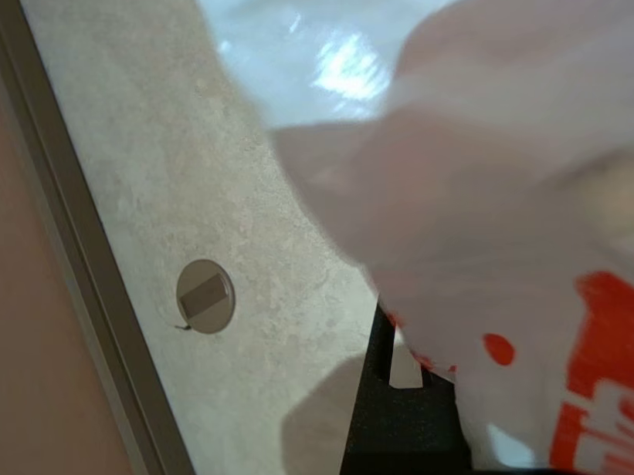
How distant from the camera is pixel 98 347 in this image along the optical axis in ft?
1.417

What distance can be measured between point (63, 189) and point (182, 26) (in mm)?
175

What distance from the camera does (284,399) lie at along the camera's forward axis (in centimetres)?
38.9

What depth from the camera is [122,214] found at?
18.36 inches

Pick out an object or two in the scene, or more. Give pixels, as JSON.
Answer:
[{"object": "bag", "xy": [588, 206]}]

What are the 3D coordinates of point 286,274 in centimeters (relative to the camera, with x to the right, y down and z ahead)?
(-2.2, 2.8, 38.6)

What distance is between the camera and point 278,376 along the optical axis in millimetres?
392

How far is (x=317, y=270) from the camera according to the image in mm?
373

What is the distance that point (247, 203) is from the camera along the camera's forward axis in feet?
1.319

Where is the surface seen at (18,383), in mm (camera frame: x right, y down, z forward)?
(-205, 102, 377)

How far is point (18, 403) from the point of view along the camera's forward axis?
0.371 m

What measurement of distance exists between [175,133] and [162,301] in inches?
5.50

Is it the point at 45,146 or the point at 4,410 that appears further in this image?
the point at 45,146

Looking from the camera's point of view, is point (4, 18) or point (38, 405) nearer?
point (38, 405)

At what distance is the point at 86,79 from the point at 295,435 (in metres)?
0.358

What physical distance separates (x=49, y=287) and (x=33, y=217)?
0.060 meters

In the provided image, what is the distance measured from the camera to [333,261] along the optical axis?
366mm
